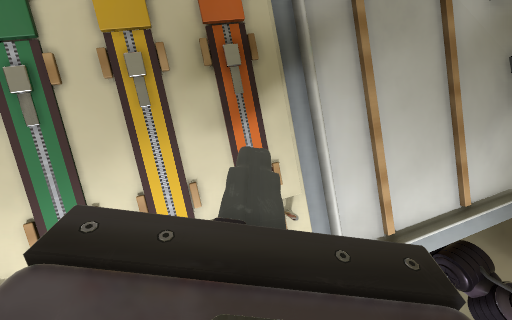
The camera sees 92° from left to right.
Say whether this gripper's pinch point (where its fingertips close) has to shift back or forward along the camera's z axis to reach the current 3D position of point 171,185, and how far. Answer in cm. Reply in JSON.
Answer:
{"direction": "forward", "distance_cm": 4.0}

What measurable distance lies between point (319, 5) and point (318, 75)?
67 mm

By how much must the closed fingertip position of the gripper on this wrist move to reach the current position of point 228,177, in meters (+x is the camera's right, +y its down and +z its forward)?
(-0.012, 0.008, -0.041)

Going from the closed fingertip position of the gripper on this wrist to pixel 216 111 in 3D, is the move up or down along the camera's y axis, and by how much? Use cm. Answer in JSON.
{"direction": "up", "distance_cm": 4.2}

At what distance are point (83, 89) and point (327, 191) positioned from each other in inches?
9.05

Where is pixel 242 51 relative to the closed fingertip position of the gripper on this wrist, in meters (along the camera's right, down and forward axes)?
(-0.010, -0.094, 0.049)

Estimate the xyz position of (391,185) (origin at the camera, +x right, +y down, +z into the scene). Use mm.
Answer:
(155, 29, 281)

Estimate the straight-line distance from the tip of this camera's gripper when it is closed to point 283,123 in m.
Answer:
0.08

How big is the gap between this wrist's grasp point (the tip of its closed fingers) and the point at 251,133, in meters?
0.06

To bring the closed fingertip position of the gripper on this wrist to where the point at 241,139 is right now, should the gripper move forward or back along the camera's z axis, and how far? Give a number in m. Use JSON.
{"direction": "forward", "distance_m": 0.054}

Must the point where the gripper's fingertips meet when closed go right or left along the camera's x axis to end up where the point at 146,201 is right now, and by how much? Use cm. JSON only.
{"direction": "left", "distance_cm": 8.7}

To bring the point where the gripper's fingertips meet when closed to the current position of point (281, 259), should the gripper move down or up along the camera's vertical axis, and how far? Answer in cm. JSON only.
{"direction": "down", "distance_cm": 2.7}

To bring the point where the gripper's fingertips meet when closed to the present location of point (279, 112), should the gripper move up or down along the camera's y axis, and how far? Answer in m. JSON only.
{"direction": "up", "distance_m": 0.044}

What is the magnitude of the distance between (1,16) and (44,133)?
0.08m

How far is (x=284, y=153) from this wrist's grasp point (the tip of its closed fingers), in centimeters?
7.5

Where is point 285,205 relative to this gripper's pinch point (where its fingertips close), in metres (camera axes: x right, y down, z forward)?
(0.030, 0.044, 0.075)

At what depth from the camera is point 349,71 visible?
10.10 inches

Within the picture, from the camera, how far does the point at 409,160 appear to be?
286mm

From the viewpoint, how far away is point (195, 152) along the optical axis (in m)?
0.21

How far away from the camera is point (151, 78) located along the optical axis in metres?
0.19
